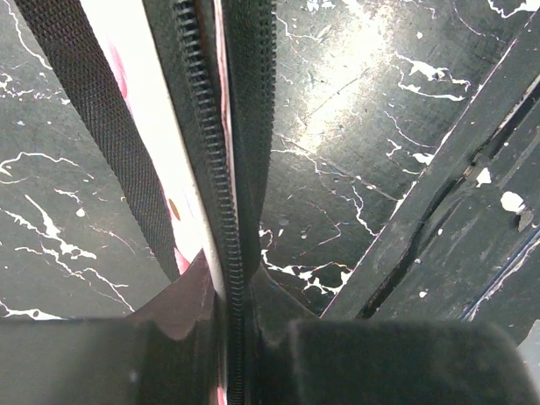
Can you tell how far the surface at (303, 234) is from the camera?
276mm

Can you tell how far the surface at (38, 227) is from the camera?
257mm

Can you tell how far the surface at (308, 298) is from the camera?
294mm

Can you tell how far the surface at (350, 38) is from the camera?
236mm

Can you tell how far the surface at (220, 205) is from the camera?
91mm

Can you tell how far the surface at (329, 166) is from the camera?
261mm

